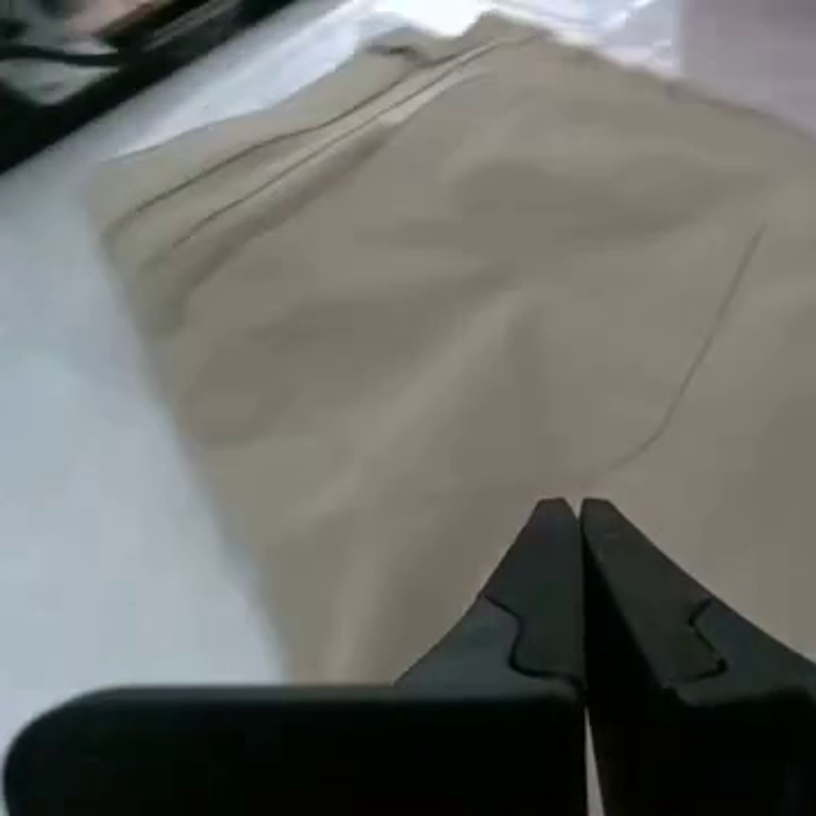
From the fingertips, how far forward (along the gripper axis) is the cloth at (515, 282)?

Projected onto the approach axis, the distance from the fingertips to the cloth comes to 0.171 m.

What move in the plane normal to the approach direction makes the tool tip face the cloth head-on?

The end effector points straight at the cloth after shifting 0.008 m left and 0.006 m up.

